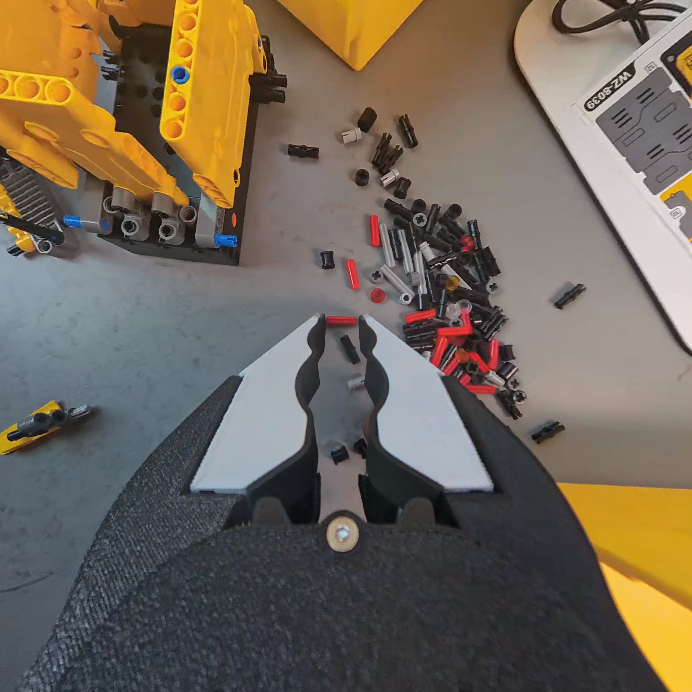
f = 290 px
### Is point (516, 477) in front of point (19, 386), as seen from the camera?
yes

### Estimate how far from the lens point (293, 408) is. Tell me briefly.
The distance between the lens and point (293, 408) is 82mm.

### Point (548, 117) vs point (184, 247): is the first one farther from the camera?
yes

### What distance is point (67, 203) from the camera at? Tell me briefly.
The camera sees point (67, 203) at a depth of 155mm.

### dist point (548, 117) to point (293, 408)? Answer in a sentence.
The direct distance between point (548, 117) and point (293, 408) works out to 207mm.

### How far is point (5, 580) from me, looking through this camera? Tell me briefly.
The camera depth at point (5, 580) is 153mm.

